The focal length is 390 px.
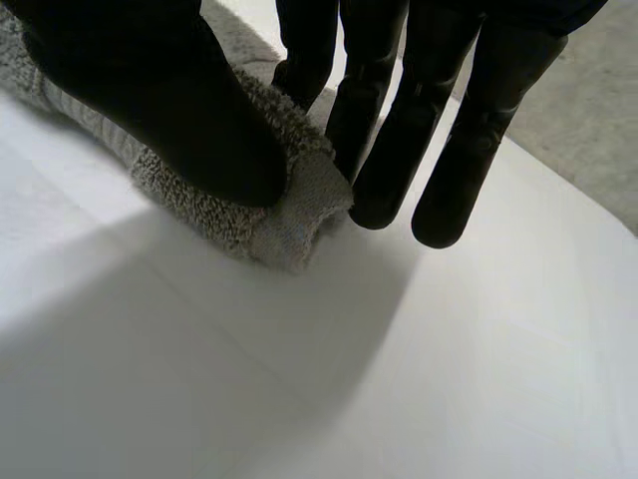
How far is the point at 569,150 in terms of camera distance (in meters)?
0.523

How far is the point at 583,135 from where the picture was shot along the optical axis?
509mm

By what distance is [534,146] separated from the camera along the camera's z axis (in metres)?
0.539

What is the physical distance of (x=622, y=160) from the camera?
1.644ft

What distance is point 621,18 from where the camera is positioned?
449mm

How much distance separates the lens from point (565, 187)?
50.7cm

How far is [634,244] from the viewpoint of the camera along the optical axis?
1.503ft

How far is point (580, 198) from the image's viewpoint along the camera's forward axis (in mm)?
506

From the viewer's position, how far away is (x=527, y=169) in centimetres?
47.9
